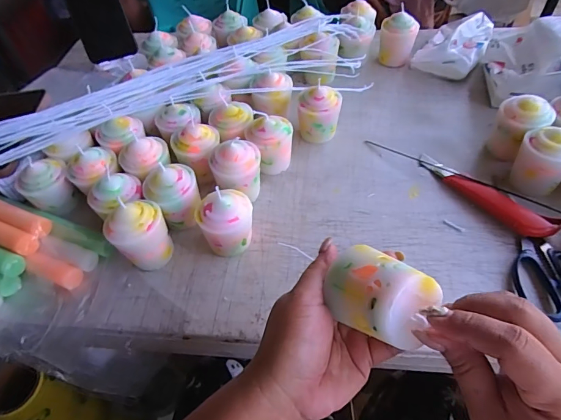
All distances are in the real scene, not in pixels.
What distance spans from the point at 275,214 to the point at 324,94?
0.547ft

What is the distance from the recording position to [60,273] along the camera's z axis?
0.40 meters

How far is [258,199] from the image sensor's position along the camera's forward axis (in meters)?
0.47

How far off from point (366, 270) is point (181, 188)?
0.23 m

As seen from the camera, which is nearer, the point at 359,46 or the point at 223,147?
the point at 223,147

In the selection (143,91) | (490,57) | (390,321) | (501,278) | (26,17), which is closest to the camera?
(390,321)

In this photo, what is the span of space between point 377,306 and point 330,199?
0.24 metres

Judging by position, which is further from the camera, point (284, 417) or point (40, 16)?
point (40, 16)

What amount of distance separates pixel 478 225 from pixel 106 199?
0.41 metres

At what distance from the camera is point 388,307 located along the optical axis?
0.22 meters

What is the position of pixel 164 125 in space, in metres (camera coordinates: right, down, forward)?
(-0.149, -0.108, 0.489)

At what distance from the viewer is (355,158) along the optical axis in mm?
505

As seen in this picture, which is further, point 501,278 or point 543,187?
point 543,187

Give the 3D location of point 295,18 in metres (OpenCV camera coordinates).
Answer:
(0.024, -0.311, 0.620)

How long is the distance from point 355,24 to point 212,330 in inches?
19.23

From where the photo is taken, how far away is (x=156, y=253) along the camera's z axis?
0.39 m

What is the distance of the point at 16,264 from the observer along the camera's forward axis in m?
0.39

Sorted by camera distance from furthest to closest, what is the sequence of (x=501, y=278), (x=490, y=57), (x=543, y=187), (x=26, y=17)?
1. (x=26, y=17)
2. (x=490, y=57)
3. (x=543, y=187)
4. (x=501, y=278)

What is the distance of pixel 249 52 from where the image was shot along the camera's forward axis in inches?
20.93

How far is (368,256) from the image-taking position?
257mm

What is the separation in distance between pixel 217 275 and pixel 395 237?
197 mm

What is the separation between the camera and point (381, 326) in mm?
228

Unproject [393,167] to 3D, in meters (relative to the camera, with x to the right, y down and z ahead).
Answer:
(0.144, -0.054, 0.490)
